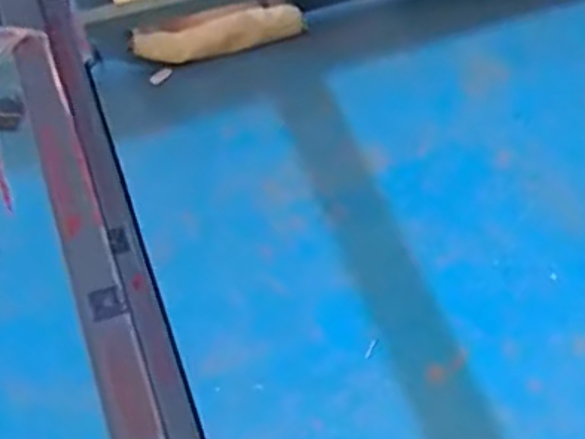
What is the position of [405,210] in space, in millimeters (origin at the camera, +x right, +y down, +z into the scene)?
(218, -16, 1640)

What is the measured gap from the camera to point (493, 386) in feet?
4.619

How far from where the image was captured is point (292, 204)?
5.396 feet

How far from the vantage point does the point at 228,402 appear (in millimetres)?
1414

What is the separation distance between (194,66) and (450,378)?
0.845 metres

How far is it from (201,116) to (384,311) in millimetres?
588

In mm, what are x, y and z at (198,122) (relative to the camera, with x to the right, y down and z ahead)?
(-188, -194, 1788)

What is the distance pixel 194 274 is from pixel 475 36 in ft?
2.725

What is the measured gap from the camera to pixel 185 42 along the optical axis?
1.774 m

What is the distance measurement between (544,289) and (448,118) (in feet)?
1.402

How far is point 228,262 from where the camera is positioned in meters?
1.554

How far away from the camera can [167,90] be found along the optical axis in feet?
5.954

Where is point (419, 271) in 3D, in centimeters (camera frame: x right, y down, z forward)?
(23.1, 9.5, 155.1)

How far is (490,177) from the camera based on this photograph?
1650 millimetres

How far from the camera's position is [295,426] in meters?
1.386

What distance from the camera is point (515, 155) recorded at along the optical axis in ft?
5.503

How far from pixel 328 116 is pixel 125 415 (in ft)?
4.293
